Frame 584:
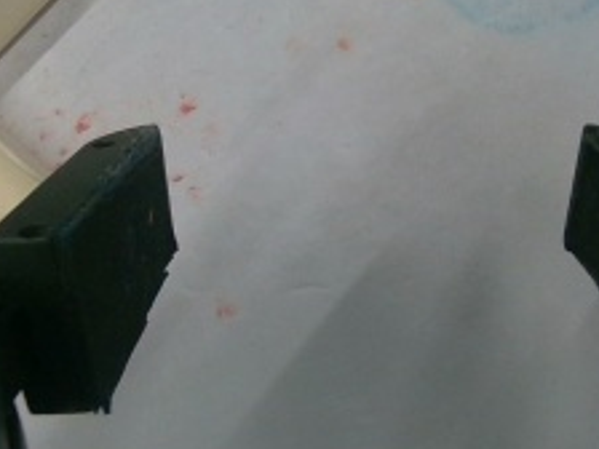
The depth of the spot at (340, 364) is 12.4 cm.
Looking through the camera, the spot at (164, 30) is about 17.2 cm away.
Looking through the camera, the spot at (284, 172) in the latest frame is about 14.4 cm away.
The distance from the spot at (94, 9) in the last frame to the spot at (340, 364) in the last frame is 13.5 cm.
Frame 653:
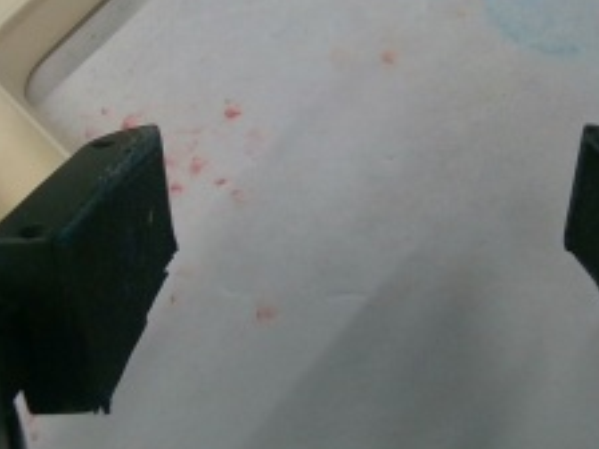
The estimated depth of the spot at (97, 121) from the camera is 17.6 cm.
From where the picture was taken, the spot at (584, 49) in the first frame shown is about 13.1 cm away.
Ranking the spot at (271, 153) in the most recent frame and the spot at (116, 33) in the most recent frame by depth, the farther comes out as the spot at (116, 33) in the most recent frame.
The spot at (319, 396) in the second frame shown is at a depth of 12.8 cm.
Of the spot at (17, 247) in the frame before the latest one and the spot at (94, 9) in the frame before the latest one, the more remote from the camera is the spot at (94, 9) in the frame before the latest one.
